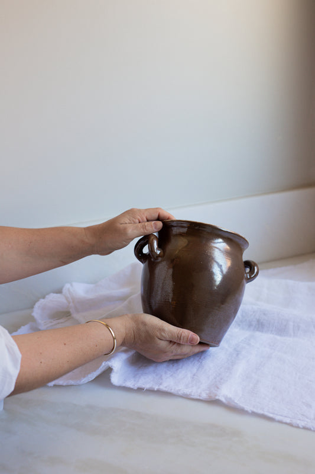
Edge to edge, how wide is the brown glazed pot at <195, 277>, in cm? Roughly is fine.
21 centimeters
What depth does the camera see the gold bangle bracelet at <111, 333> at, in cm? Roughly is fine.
116 centimeters
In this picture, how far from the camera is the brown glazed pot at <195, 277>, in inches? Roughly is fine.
46 inches
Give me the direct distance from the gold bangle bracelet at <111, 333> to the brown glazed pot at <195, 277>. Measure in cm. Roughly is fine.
17 centimeters
